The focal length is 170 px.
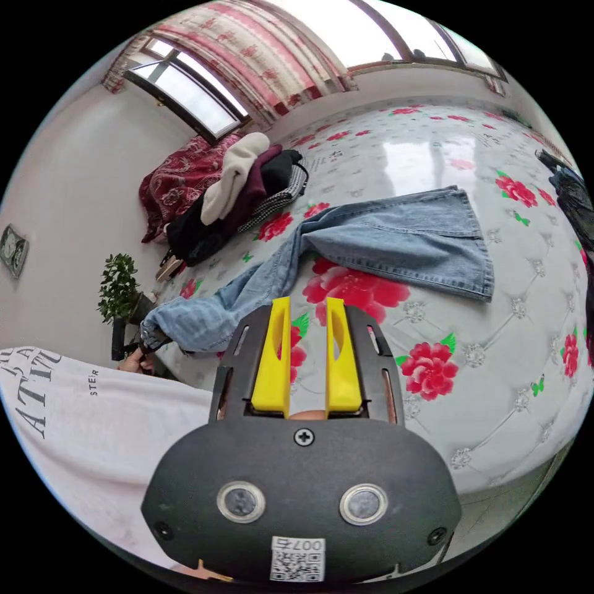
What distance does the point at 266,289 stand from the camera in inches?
13.19

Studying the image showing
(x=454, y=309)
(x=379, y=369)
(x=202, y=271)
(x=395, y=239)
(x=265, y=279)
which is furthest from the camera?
(x=202, y=271)

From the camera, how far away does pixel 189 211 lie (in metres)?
0.548

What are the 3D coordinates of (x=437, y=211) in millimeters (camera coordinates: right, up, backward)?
(260, 172, -234)

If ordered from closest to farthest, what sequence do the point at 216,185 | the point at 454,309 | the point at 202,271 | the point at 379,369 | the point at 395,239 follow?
the point at 379,369 → the point at 454,309 → the point at 395,239 → the point at 216,185 → the point at 202,271

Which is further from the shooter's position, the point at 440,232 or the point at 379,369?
the point at 440,232

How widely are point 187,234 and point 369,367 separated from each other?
74.5cm

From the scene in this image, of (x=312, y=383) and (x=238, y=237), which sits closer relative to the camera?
(x=312, y=383)

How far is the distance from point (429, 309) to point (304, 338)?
0.193m

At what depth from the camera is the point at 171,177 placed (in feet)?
2.445

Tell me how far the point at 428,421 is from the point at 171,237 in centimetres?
91.2

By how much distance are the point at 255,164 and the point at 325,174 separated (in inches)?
9.28

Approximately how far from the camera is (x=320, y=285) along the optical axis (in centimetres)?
30.7

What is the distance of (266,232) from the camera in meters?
0.498

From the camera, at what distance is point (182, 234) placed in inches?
22.12

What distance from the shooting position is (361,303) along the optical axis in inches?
9.95

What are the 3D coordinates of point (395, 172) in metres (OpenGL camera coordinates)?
(0.249, 0.338, -0.331)

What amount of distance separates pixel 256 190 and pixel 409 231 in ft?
1.301

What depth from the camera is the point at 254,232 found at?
54.5 centimetres

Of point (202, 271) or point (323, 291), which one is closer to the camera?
point (323, 291)

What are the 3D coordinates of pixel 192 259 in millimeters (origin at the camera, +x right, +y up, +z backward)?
(-477, 196, -677)

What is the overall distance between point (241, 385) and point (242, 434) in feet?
0.074

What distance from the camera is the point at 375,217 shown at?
29.5 cm
